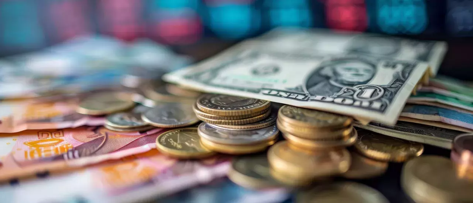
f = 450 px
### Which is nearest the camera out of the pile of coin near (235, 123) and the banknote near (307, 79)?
Looks like the pile of coin.

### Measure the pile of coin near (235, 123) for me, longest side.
I make the pile of coin near (235, 123) about 2.6 centimetres.

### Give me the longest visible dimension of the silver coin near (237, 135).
2.4 centimetres.

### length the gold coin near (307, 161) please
My estimate is 2.2 centimetres.

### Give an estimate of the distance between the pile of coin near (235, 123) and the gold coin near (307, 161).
Around 2.9 centimetres.

